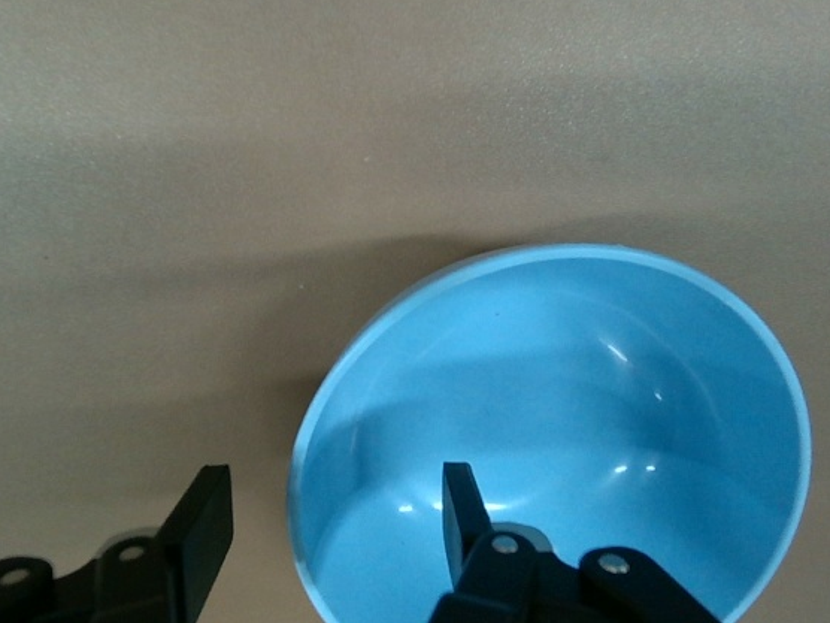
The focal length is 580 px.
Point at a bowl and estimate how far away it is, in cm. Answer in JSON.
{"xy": [593, 402], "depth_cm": 19.0}
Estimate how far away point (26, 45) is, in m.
0.164
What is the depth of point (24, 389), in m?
0.190
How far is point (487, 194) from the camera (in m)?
0.182
